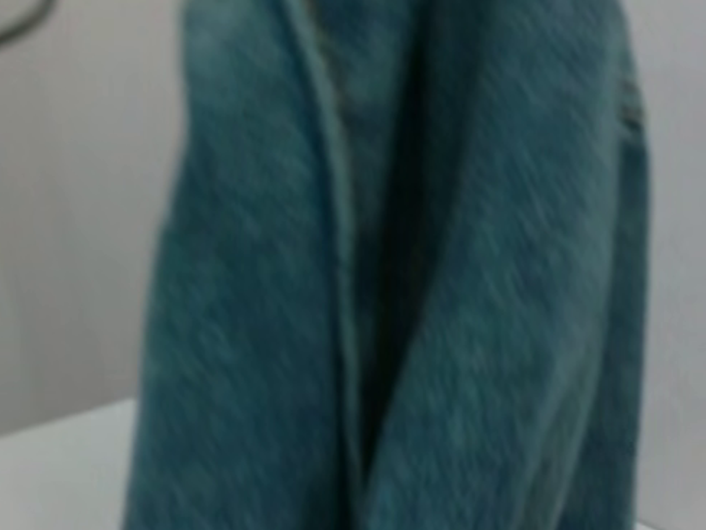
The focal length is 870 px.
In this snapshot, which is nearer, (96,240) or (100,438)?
(100,438)

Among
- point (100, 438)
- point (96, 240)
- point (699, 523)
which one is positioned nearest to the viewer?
point (699, 523)

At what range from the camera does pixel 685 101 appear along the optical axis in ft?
1.269

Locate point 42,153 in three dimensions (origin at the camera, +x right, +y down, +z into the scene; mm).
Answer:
(-314, -112, 888)

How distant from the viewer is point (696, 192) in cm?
39.3

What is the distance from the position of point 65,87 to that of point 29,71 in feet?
0.199

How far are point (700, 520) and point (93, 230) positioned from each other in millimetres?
634

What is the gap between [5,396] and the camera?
103.7 centimetres

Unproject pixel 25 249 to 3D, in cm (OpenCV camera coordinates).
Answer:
(-36.4, -1.7, 96.9)

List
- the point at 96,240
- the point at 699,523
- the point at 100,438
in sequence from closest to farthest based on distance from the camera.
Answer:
the point at 699,523
the point at 100,438
the point at 96,240

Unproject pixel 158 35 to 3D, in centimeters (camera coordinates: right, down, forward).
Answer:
(-15.7, -18.5, 71.2)

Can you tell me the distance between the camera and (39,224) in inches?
36.75

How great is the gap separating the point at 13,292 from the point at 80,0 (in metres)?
0.389

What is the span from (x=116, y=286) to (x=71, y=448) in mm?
282

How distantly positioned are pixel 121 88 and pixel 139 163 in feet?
0.216

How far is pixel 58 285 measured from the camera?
95.0cm

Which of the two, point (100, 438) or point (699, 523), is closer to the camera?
point (699, 523)

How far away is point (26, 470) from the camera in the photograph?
58.3 cm

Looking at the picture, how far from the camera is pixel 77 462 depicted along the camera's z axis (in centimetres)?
58.7

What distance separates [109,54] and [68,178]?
0.160 m

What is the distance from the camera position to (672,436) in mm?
433

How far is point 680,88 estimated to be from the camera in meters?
0.388
